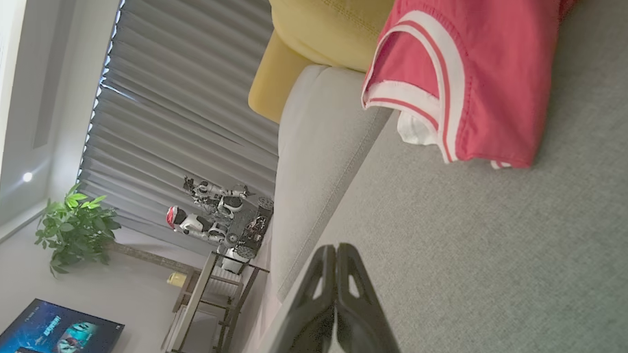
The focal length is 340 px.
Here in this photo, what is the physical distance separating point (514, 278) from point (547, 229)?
30mm

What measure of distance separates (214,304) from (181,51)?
8.367ft

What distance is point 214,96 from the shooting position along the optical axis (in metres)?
3.83

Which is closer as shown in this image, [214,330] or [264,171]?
[214,330]

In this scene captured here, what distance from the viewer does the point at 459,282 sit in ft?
0.63

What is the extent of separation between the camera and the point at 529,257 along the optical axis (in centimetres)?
16.1

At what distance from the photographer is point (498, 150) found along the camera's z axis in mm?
186

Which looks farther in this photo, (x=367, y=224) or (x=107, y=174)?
(x=107, y=174)

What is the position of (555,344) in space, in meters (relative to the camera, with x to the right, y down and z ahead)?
(0.107, 0.073, 0.132)

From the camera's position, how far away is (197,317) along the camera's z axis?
2.89 meters

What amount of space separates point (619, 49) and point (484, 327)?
0.16 m

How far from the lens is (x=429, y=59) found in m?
0.25

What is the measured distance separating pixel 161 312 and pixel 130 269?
0.64 meters

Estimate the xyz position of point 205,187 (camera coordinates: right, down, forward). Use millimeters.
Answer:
(-1149, 122, 3686)

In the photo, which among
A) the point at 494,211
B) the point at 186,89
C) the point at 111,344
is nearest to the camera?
the point at 494,211

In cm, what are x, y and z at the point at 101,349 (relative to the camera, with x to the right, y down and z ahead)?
(-167.2, 134.9, 252.7)

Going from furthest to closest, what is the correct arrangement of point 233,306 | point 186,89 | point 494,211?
point 186,89 > point 233,306 > point 494,211

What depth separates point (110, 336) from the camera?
2.66 m

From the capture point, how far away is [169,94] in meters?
3.79

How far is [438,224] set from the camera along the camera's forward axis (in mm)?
233

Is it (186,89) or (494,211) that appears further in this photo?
(186,89)

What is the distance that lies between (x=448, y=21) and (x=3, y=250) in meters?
4.11

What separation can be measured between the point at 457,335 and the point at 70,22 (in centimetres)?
416.8
